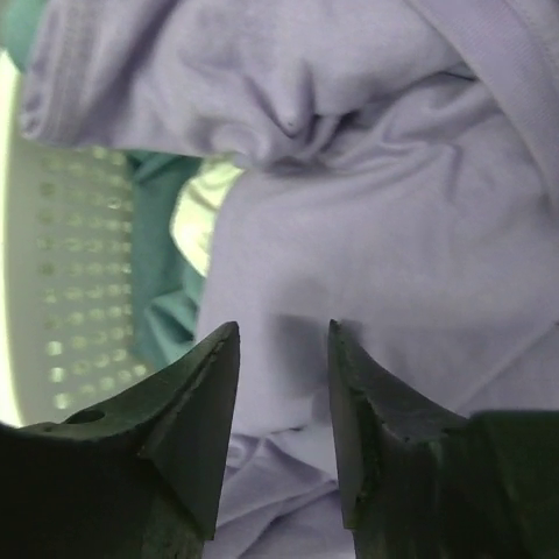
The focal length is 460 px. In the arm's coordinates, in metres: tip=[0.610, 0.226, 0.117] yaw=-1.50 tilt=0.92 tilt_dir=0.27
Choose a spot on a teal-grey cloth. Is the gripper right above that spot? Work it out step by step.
Teal-grey cloth: pixel (165, 284)
Spot straight below the gripper: (296, 329)
Offset right in the picture ≈ -0.080 m
Offset up in the picture ≈ 0.017 m
Picture right, in the arm's axes = (cos(yaw), sin(yaw)) = (cos(-1.50), sin(-1.50)) = (0.071, -0.997)
Picture up, in the arm's axes = (-sin(yaw), cos(yaw)) = (0.997, 0.071)
Move = offset right × picture right + offset up × picture up = -0.080 × (0.071, -0.997) + 0.017 × (0.997, 0.071) = (0.011, 0.081) m
Target = tip + move = (0.610, 0.226) + (0.011, 0.081) = (0.621, 0.307) m
Distance to move = √(0.011² + 0.081²) = 0.082 m
Lined up (within 0.02 m)? 0.082 ≥ 0.02, so no
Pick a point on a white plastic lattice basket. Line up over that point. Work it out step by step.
White plastic lattice basket: pixel (57, 206)
Spot straight below the gripper: (296, 329)
Offset right in the picture ≈ -0.111 m
Offset up in the picture ≈ 0.050 m
Picture right, in the arm's axes = (cos(yaw), sin(yaw)) = (cos(-1.50), sin(-1.50)) = (0.071, -0.997)
Picture up, in the arm's axes = (-sin(yaw), cos(yaw)) = (0.997, 0.071)
Move = offset right × picture right + offset up × picture up = -0.111 × (0.071, -0.997) + 0.050 × (0.997, 0.071) = (0.042, 0.114) m
Target = tip + move = (0.610, 0.226) + (0.042, 0.114) = (0.652, 0.340) m
Distance to move = √(0.042² + 0.114²) = 0.121 m
Already lined up (within 0.02 m)? 0.121 ≥ 0.02, so no
